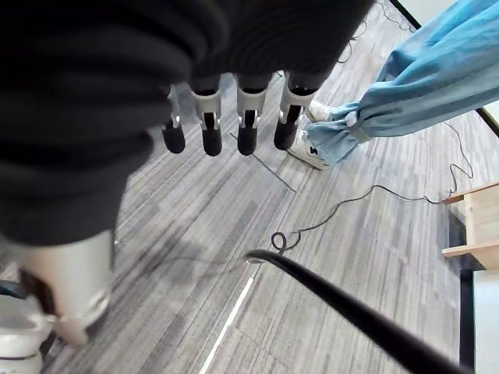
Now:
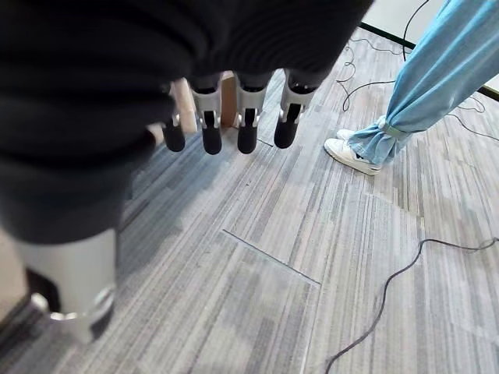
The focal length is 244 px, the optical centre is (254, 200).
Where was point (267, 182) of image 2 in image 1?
hidden
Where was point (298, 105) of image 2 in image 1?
on the gripper
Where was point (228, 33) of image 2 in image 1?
on the gripper
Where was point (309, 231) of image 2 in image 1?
hidden
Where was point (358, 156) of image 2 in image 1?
on the gripper
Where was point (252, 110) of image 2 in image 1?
on the gripper
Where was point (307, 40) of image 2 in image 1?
on the gripper
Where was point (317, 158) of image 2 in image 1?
hidden
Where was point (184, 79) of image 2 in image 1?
on the gripper
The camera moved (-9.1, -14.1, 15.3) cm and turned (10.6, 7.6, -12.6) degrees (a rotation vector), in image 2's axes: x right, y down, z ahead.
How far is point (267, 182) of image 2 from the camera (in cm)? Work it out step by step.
Same point in image 1: hidden, so can't triangulate
Depth ≈ 74.6 cm
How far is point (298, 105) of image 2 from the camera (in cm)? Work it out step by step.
Same point in image 1: it moves with the camera, so can't triangulate
Depth ≈ 16.2 cm
